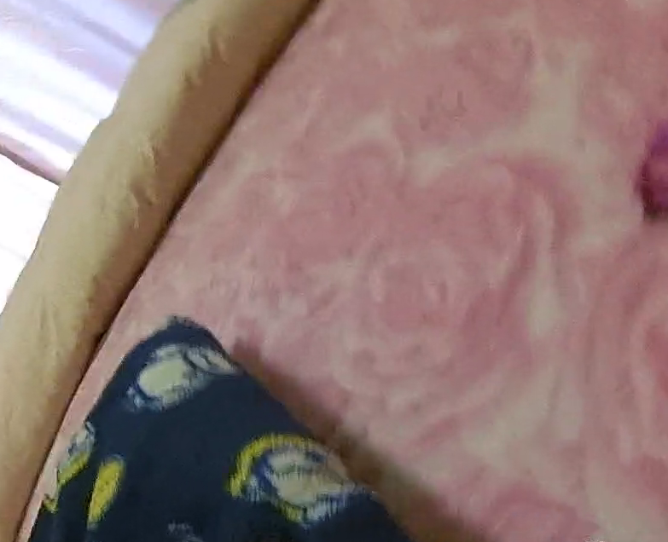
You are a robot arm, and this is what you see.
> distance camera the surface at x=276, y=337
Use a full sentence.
The surface at x=276, y=337 has a depth from the camera of 37cm.
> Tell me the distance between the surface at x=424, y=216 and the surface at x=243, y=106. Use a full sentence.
From the surface at x=424, y=216 to the surface at x=243, y=106 it is 50cm.
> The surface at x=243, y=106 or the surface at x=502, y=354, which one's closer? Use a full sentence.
Of the surface at x=502, y=354 and the surface at x=243, y=106, the shallower in depth is the surface at x=502, y=354.
